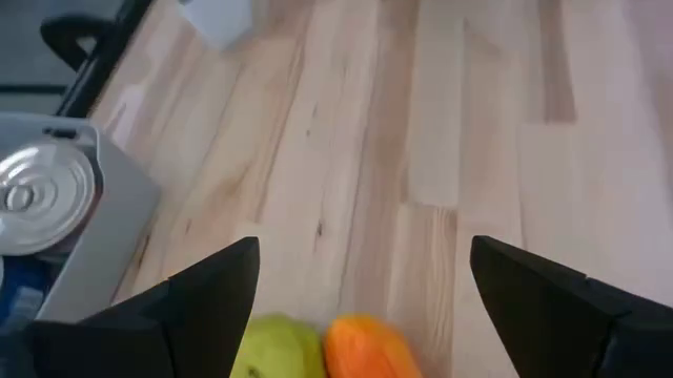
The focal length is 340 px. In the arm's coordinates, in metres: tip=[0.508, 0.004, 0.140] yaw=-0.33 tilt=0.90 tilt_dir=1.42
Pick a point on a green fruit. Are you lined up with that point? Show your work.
Green fruit: pixel (276, 347)
Where the gripper would land if lowered straight down: (401, 325)
Offset right in the image ≈ -0.063 m
Offset up in the image ≈ -0.019 m
Image right, in the arm's axes = (cos(yaw), sin(yaw)) = (cos(-0.33), sin(-0.33)) = (0.946, -0.324)
Image up, in the arm's axes = (-sin(yaw), cos(yaw)) = (0.324, 0.946)
Move = offset right × image right + offset up × image up = -0.063 × (0.946, -0.324) + (-0.019) × (0.324, 0.946) = (-0.066, 0.002) m
Target = tip + move = (0.508, 0.004) + (-0.066, 0.002) = (0.442, 0.006) m
Distance to move = √((-0.066)² + 0.002²) = 0.066 m
Lined up (within 0.02 m)? 0.066 ≥ 0.02, so no
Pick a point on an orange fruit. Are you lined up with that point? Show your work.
Orange fruit: pixel (367, 347)
Where the gripper would land if lowered straight down: (401, 325)
Offset right in the image ≈ -0.016 m
Offset up in the image ≈ -0.018 m
Image right, in the arm's axes = (cos(yaw), sin(yaw)) = (cos(-0.33), sin(-0.33)) = (0.946, -0.324)
Image up, in the arm's axes = (-sin(yaw), cos(yaw)) = (0.324, 0.946)
Move = offset right × image right + offset up × image up = -0.016 × (0.946, -0.324) + (-0.018) × (0.324, 0.946) = (-0.021, -0.012) m
Target = tip + move = (0.508, 0.004) + (-0.021, -0.012) = (0.487, -0.008) m
Distance to move = √((-0.021)² + (-0.012)²) = 0.024 m
Lined up (within 0.02 m)? 0.024 ≥ 0.02, so no
